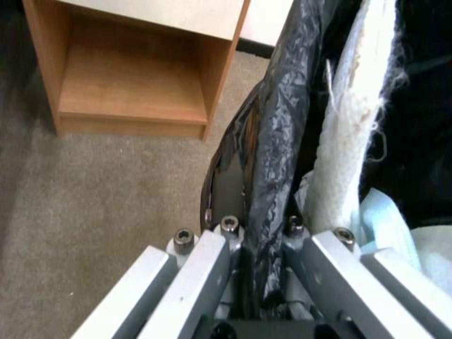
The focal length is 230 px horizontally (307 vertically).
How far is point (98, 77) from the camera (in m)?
0.62
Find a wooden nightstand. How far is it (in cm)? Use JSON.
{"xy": [132, 66], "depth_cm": 67.4}
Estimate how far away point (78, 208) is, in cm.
53.5
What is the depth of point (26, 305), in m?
0.44
